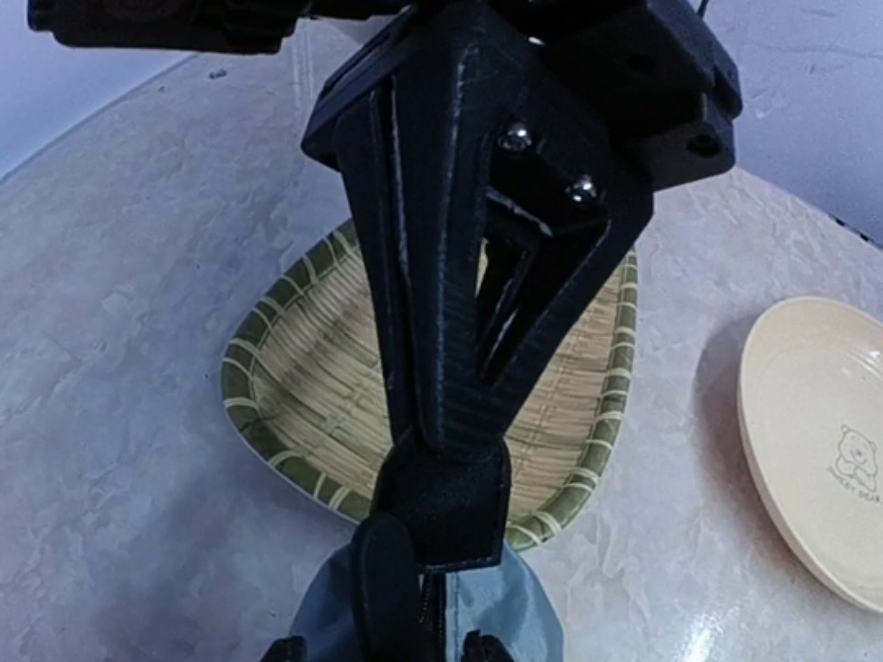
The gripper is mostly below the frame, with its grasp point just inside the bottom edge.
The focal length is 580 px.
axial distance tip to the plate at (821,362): 193 mm
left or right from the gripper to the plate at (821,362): right
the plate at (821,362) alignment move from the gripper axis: right: 272 mm, then down: 29 mm
